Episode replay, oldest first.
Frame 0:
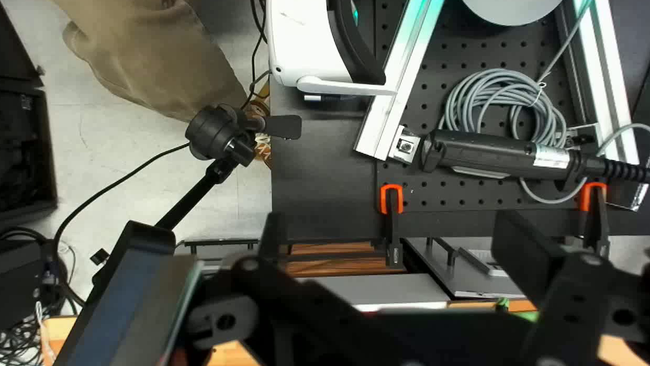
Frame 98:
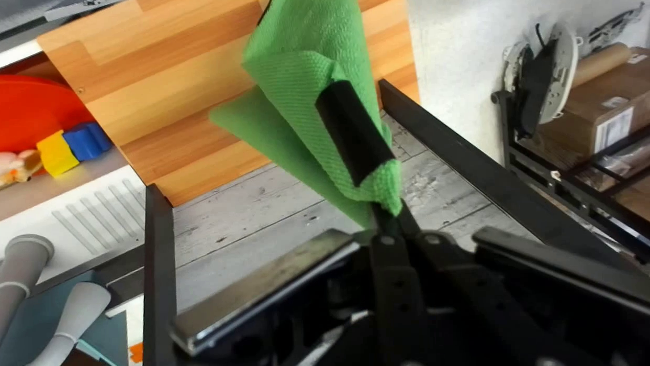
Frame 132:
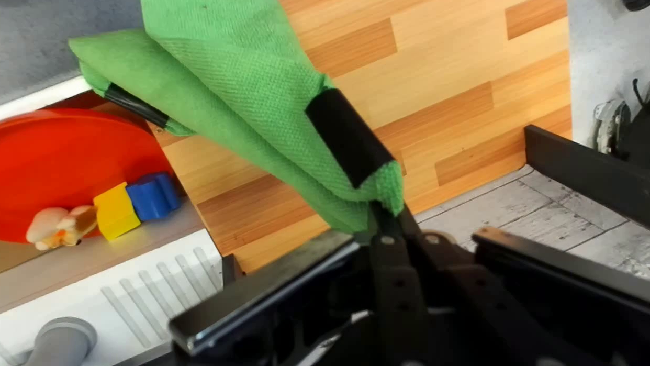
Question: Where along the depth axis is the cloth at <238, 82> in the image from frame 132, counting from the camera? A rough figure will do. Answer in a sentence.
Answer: The cloth at <238, 82> in the image from frame 132 is at a depth of 167mm.

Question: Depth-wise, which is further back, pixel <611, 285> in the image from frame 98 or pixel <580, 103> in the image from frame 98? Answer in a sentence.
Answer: Comparing how far pixel <611, 285> in the image from frame 98 and pixel <580, 103> in the image from frame 98 are from the camera, the farther is pixel <580, 103> in the image from frame 98.

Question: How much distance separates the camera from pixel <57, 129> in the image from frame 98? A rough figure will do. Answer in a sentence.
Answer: By my estimate, pixel <57, 129> in the image from frame 98 is 505mm from the camera.

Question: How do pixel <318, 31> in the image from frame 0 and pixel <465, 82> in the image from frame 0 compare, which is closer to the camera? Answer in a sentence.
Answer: Out of pixel <318, 31> in the image from frame 0 and pixel <465, 82> in the image from frame 0, closest to the camera is pixel <318, 31> in the image from frame 0.

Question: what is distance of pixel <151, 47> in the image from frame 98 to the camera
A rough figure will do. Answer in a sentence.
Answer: The image puts pixel <151, 47> in the image from frame 98 at a depth of 420mm.

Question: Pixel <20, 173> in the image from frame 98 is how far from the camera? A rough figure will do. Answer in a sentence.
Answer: The distance from the camera to pixel <20, 173> in the image from frame 98 is 492mm.

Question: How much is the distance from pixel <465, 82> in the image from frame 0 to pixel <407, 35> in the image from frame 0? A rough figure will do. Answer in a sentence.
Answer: The distance of pixel <465, 82> in the image from frame 0 from pixel <407, 35> in the image from frame 0 is about 98mm.

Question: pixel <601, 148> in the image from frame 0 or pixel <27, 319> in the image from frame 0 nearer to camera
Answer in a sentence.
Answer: Between pixel <27, 319> in the image from frame 0 and pixel <601, 148> in the image from frame 0, the nearer to the camera turns out to be pixel <601, 148> in the image from frame 0.

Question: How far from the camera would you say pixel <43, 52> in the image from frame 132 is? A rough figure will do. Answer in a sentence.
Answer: The estimated depth of pixel <43, 52> in the image from frame 132 from the camera is 791mm.

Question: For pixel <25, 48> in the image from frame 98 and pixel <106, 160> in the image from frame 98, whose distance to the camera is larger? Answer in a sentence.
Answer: Ranking pixel <25, 48> in the image from frame 98 and pixel <106, 160> in the image from frame 98 by depth, the farther comes out as pixel <106, 160> in the image from frame 98.

